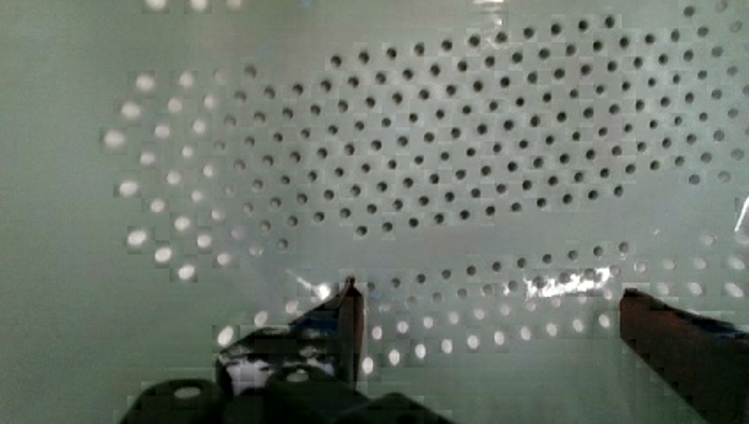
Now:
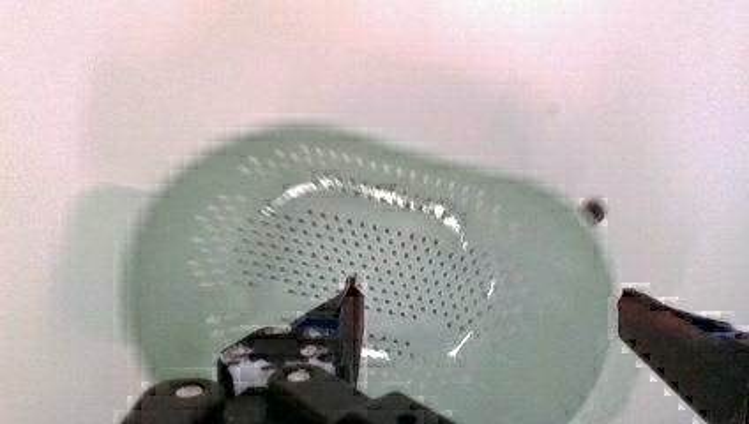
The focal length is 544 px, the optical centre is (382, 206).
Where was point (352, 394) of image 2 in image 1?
on the gripper
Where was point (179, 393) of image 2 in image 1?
on the gripper
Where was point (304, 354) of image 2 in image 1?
on the gripper
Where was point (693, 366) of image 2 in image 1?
on the gripper
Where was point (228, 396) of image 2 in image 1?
on the gripper
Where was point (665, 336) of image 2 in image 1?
on the gripper
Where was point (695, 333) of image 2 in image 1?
on the gripper
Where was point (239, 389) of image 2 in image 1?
on the gripper
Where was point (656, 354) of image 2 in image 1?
on the gripper
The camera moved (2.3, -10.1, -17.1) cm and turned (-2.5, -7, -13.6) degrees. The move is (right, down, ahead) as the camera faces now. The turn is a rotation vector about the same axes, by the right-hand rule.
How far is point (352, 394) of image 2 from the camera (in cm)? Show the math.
In image 1: it moves with the camera, so can't triangulate
Estimated depth ≈ 9.6 cm
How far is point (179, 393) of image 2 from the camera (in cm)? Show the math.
In image 1: it moves with the camera, so can't triangulate
Estimated depth ≈ 9.7 cm
